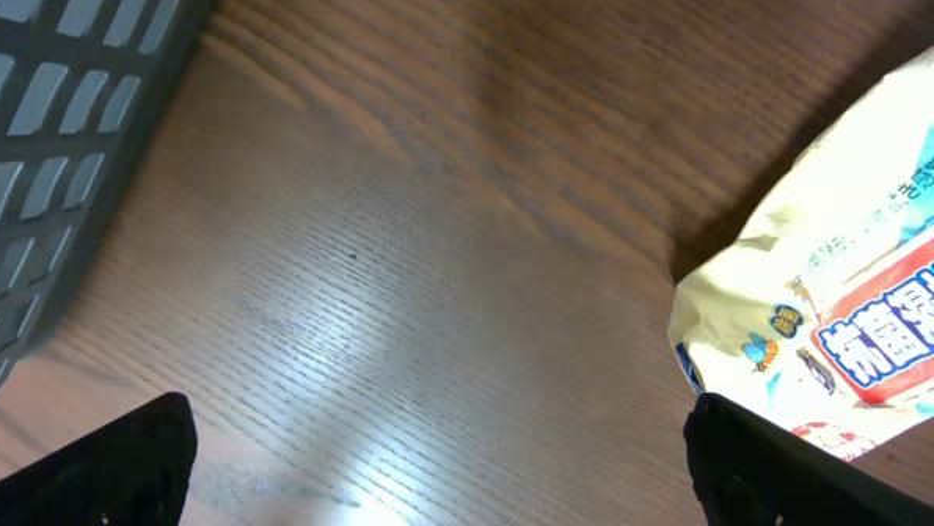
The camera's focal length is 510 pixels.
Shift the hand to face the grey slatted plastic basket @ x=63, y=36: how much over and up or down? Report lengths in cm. left 11.3 cm, up 6.1 cm
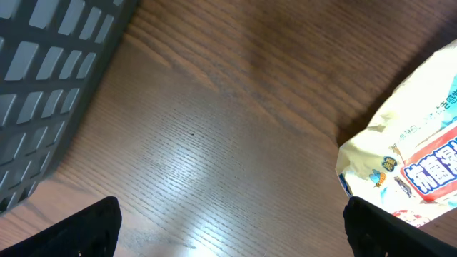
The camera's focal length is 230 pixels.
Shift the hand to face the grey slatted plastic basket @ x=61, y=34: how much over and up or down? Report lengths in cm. left 11.2 cm, up 6.1 cm
